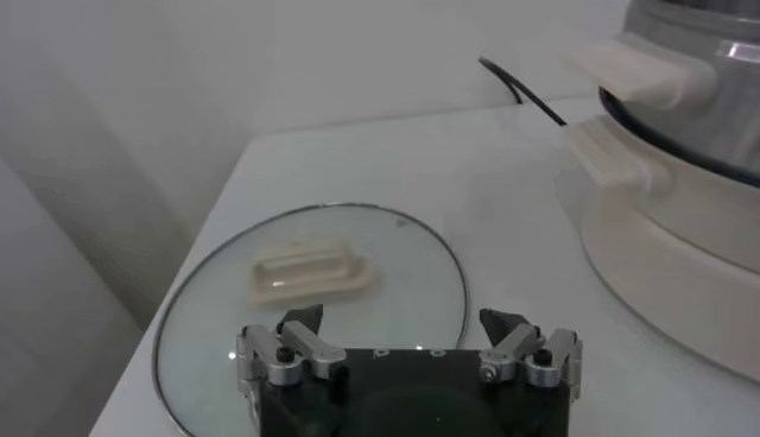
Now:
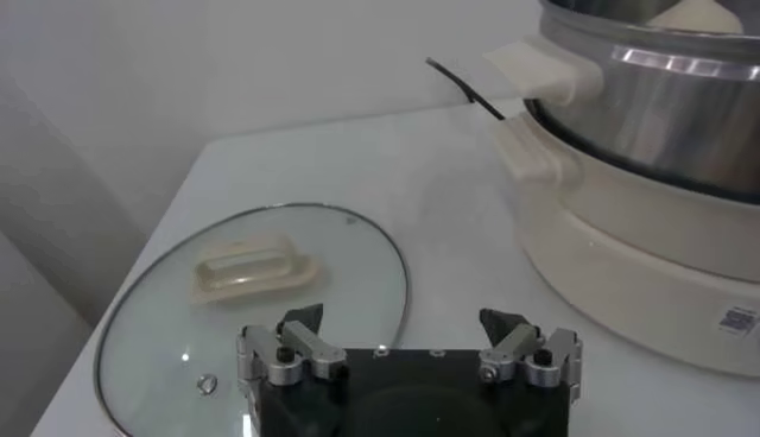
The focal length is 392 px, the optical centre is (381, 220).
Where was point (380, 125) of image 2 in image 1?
[426, 125]
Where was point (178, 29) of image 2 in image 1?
[230, 25]
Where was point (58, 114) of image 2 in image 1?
[111, 109]
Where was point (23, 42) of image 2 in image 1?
[83, 38]
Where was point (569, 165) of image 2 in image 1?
[660, 172]
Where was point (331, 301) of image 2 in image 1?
[385, 304]
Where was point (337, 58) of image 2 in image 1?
[386, 56]
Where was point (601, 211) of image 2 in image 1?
[694, 224]
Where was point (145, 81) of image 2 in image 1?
[195, 77]
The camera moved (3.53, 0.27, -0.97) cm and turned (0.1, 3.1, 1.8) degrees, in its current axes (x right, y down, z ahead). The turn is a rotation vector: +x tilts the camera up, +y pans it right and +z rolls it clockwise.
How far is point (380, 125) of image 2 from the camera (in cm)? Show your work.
Same point in image 1: (426, 125)
Lens distortion: small
Corrected for the turn = (426, 125) rotated by (-0.1, -3.1, -1.8) degrees = (402, 125)
Shift in x = 402 - 380 = 22 px
Pixels from centre = 402 - 381 = 21 px
Depth = (focal length * move right - pixels from centre * move ahead) / shift = (392 * 3.53 - 21 * (-0.97)) / 22 = (1383.76 - (-20.37)) / 22 = 1404.13 / 22 = 63.8 cm
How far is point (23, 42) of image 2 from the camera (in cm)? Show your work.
Same point in image 1: (83, 38)
Lens distortion: small
Corrected for the turn = (83, 38) rotated by (-0.1, -3.1, -1.8) degrees = (42, 41)
Shift in x = 42 - 23 = 19 px
Pixels from centre = 42 - 381 = -339 px
Depth = (focal length * move right - pixels from centre * move ahead) / shift = (392 * 3.53 - (-339) * (-0.97)) / 19 = (1383.76 - 328.83) / 19 = 1054.93 / 19 = 55.5 cm
